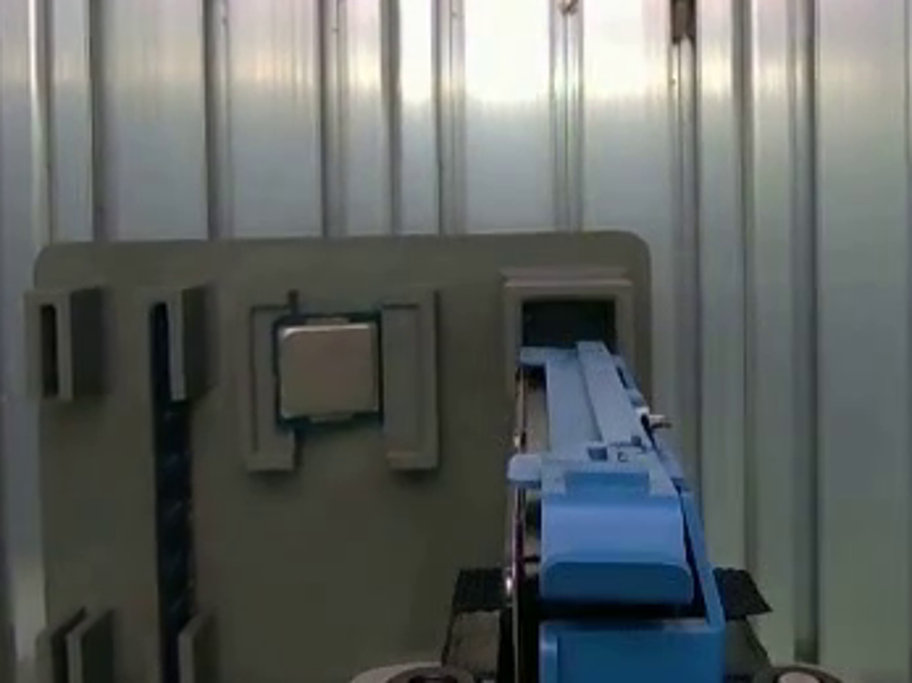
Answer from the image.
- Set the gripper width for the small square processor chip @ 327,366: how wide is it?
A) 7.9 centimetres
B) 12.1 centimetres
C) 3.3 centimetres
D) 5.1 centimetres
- C
